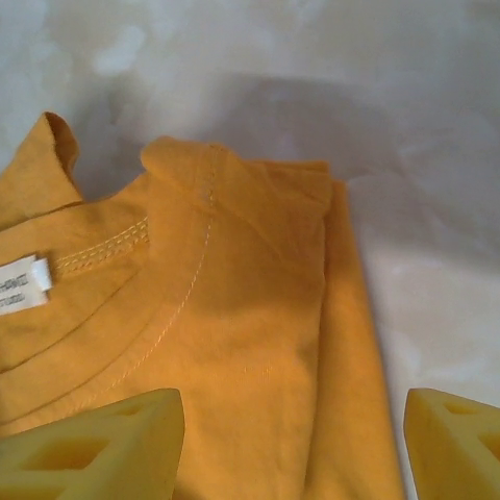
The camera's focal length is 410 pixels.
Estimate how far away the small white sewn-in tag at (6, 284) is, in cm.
14.8
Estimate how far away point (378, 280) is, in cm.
15.1
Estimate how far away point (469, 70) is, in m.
0.142
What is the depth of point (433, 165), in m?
0.145
